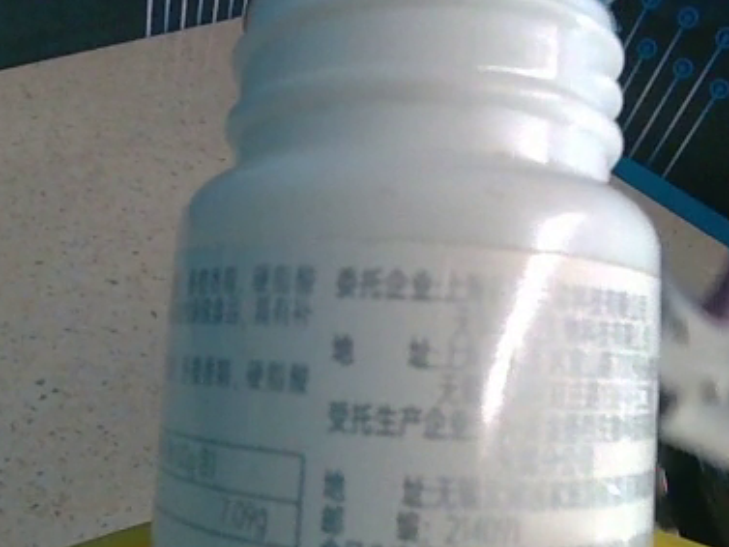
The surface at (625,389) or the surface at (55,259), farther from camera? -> surface at (55,259)
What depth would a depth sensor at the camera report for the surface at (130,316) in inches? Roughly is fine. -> 16
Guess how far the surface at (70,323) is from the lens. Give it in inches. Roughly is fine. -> 16
